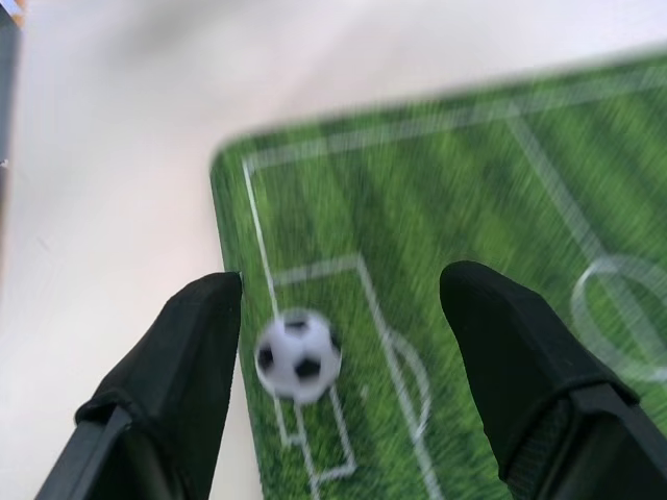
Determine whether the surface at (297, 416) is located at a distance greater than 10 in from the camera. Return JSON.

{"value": false}

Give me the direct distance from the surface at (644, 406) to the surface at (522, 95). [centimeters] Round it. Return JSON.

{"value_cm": 13}

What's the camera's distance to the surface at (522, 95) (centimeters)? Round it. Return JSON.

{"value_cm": 18}

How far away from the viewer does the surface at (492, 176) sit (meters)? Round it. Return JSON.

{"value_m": 0.16}

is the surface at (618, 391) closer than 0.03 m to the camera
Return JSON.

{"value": false}

